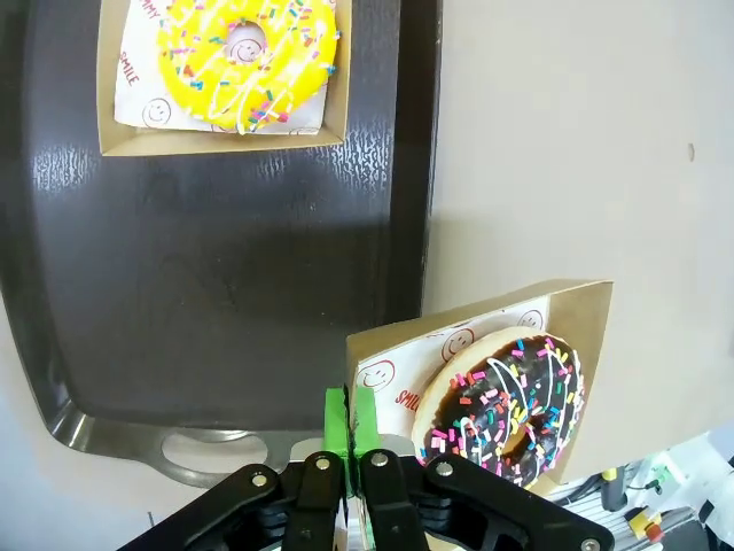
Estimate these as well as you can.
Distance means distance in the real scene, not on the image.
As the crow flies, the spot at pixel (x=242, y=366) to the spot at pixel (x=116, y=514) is 24.0 centimeters.
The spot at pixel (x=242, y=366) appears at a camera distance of 28.0 centimeters.
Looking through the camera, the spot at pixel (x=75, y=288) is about 24.1 centimeters away.
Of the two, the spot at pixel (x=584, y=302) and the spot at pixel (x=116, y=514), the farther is the spot at pixel (x=116, y=514).
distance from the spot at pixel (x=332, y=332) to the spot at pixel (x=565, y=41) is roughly 26.6 centimeters
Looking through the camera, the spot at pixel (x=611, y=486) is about 60.6 centimeters away.
